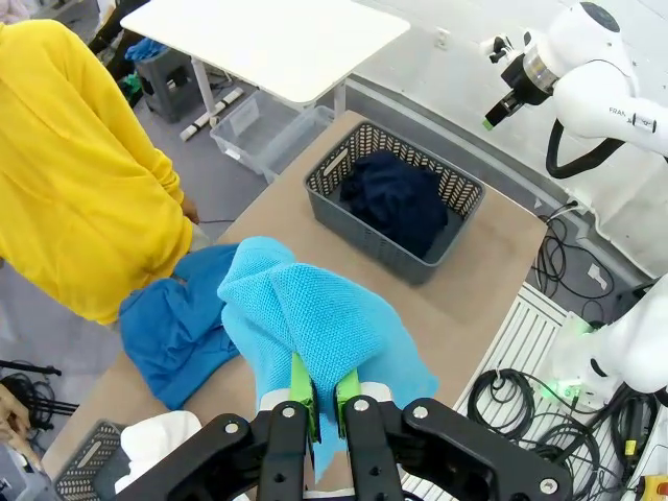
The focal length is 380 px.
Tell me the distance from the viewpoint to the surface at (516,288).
0.741 meters

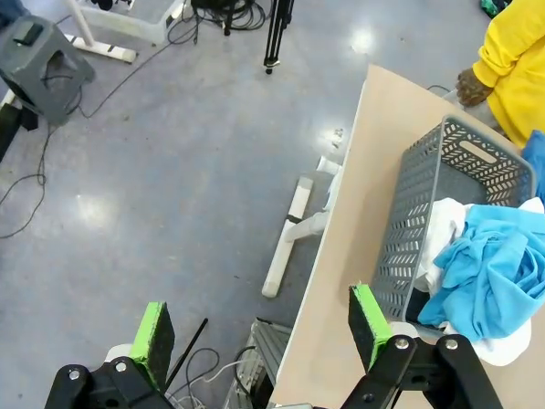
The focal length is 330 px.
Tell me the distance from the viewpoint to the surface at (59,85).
1.327 meters

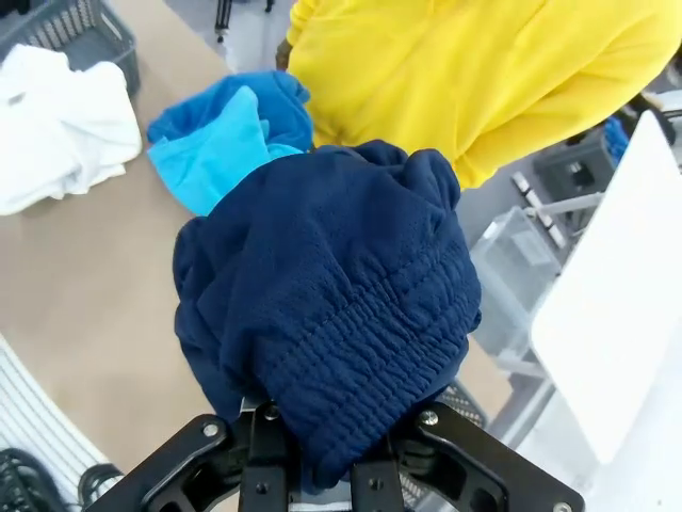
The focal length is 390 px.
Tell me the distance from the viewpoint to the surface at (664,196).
1.033 meters

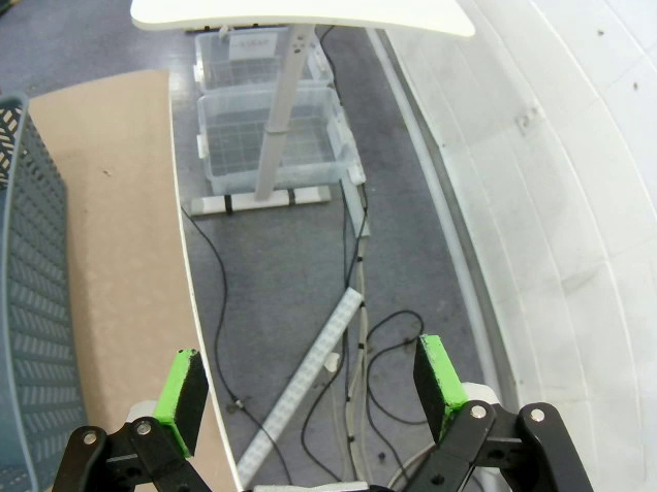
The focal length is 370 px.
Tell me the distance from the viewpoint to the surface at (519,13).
0.948 meters

